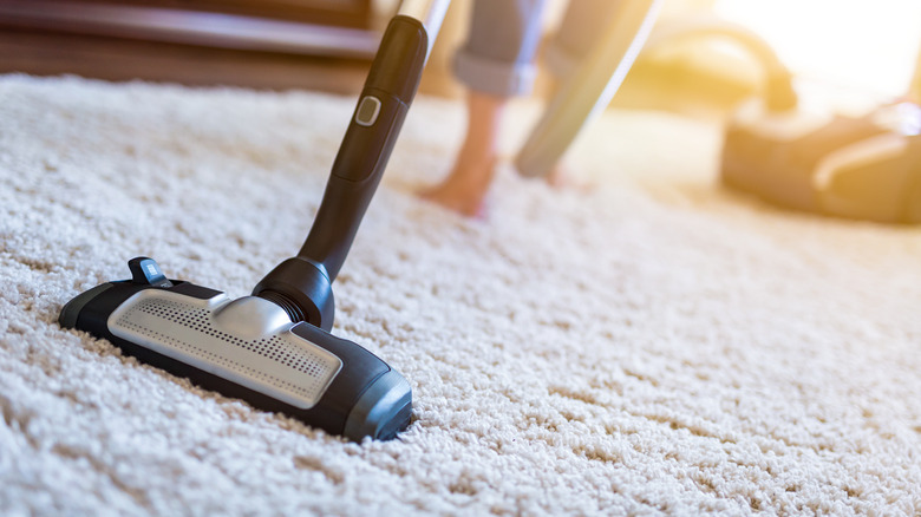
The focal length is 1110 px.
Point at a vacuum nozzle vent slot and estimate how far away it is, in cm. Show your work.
Pixel: (224, 348)
Edge pixels: (118, 308), (331, 381)
Span in pixels = sqrt((331 - 118)**2 + (381 - 308)**2) = 225 px
True span ~ 17.6 cm
Depth = focal length * true span / span in pixels = 1110 * 17.6 / 225 = 86.8 cm
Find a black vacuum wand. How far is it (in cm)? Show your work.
Pixel: (289, 295)
Edge pixels: (211, 387), (428, 44)
Span in pixels = sqrt((428 - 211)**2 + (387 - 44)**2) = 406 px
True span ~ 32.5 cm
Depth = focal length * true span / span in pixels = 1110 * 32.5 / 406 = 88.9 cm
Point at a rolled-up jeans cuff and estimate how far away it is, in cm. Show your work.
Pixel: (494, 74)
Edge pixels: (454, 66), (533, 83)
Span in pixels = sqrt((533 - 454)**2 + (83 - 66)**2) = 81 px
True span ~ 10.4 cm
Depth = focal length * true span / span in pixels = 1110 * 10.4 / 81 = 142.5 cm
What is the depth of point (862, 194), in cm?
170.6
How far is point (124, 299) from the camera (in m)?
0.902
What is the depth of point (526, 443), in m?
0.905
